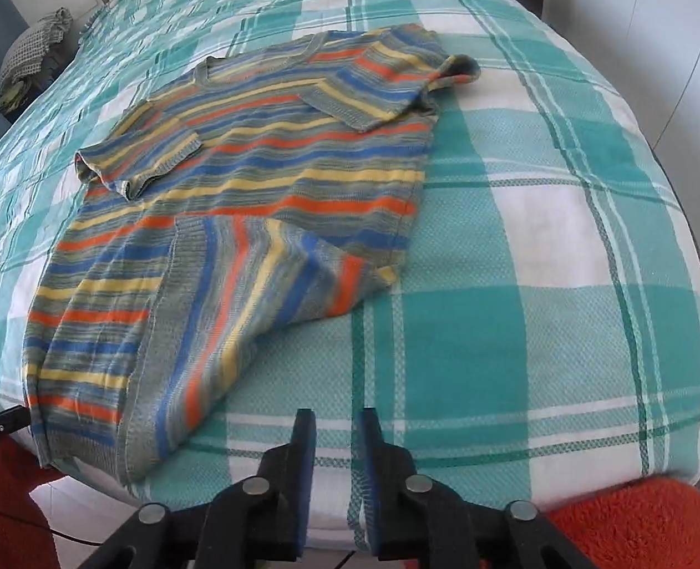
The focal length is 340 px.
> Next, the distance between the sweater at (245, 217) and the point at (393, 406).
150 mm
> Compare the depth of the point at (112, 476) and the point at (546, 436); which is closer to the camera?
the point at (546, 436)
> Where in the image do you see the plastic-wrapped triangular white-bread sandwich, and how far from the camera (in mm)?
No plastic-wrapped triangular white-bread sandwich in view, so I can't say.
